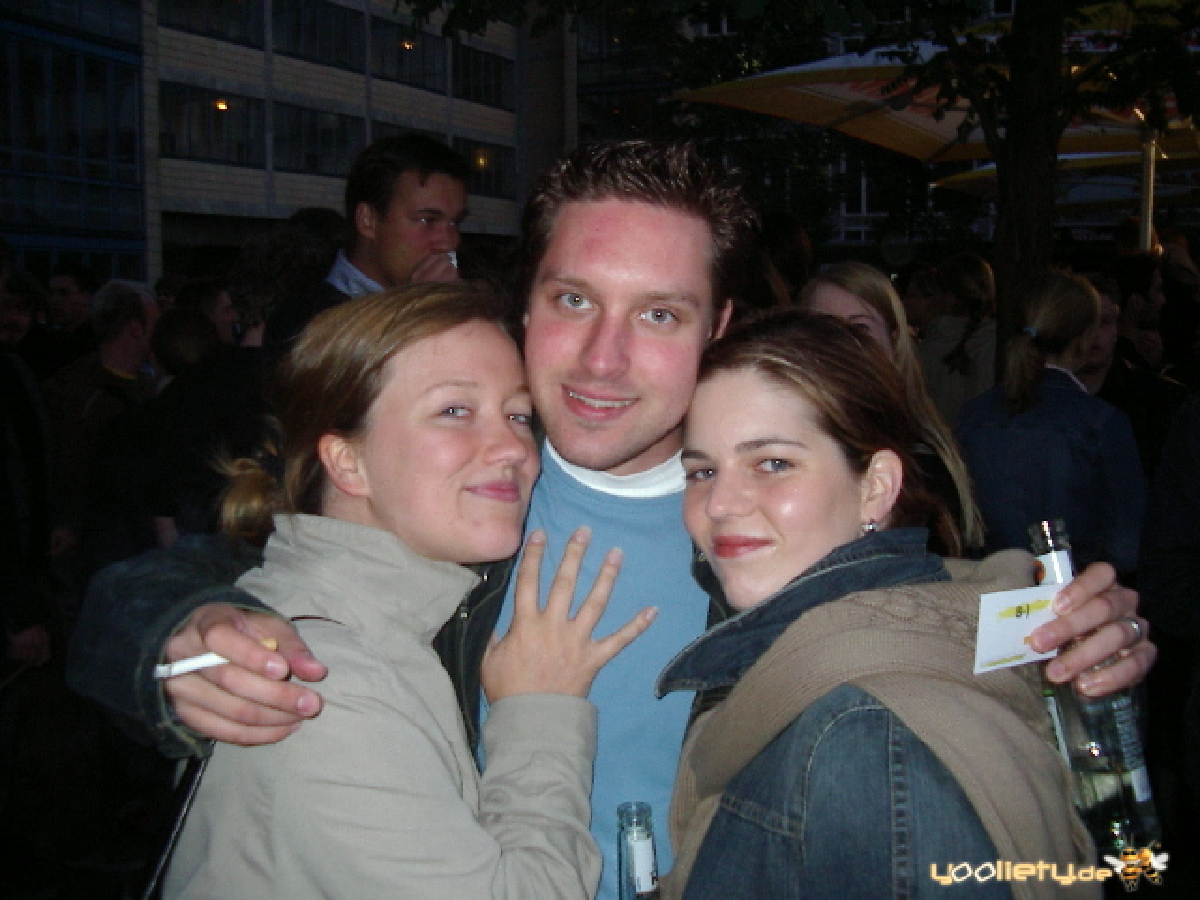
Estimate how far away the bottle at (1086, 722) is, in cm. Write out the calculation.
Edges: (1045, 520), (1129, 851)
Real size ≈ 24.3 cm
Size in pixels = √((1129 − 1045)² + (851 − 520)²) = 341 px
Focal length ≈ 1320 px
Distance from the camera = focal length × real size ÷ size in pixels = 1320 × 24.3 ÷ 341 = 94.1 cm
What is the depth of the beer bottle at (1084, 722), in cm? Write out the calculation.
Edges: (1056, 519), (1123, 854)
Real size ≈ 24.4 cm
Size in pixels = √((1123 − 1056)² + (854 − 519)²) = 342 px
Distance from the camera = focal length × real size ÷ size in pixels = 1320 × 24.4 ÷ 342 = 94.2 cm
